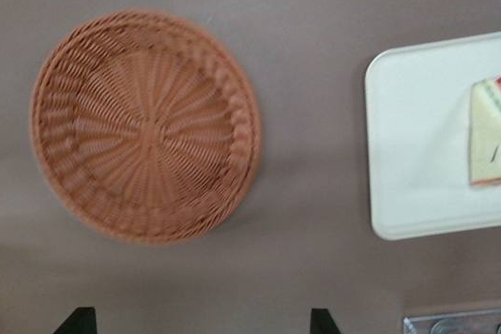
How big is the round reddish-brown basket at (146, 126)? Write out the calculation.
Actual size ≈ 28.8 cm
Edges: (104, 16), (187, 238)
Size in pixels = √((187 − 104)² + (238 − 16)²) = 237 px
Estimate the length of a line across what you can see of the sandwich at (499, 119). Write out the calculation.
Actual size ≈ 14.7 cm
Edges: (499, 77), (499, 183)
Size in pixels = 183 − 77 = 106 px
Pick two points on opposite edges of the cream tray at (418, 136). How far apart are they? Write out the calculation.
Actual size ≈ 26.8 cm
Edges: (447, 41), (456, 231)
Size in pixels = √((456 − 447)² + (231 − 41)²) = 190 px
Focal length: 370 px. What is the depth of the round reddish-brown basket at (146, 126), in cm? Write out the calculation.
Depth = focal length × actual size / size in pixels = 370 × 28.8 / 237 = 45.0 cm
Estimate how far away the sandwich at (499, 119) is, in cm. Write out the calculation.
Depth = focal length × actual size / size in pixels = 370 × 14.7 / 106 = 51.3 cm
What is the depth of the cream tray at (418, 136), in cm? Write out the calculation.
Depth = focal length × actual size / size in pixels = 370 × 26.8 / 190 = 52.2 cm
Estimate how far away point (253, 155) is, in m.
0.46
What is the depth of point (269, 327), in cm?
60.0
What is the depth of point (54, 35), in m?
0.47
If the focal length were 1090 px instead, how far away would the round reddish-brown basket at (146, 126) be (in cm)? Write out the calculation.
Depth = focal length × actual size / size in pixels = 1090 × 28.8 / 237 = 132.5 cm
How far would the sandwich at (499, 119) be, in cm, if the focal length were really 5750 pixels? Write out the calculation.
Depth = focal length × actual size / size in pixels = 5750 × 14.7 / 106 = 797.4 cm
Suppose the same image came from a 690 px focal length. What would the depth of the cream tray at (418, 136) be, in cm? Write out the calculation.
Depth = focal length × actual size / size in pixels = 690 × 26.8 / 190 = 97.3 cm
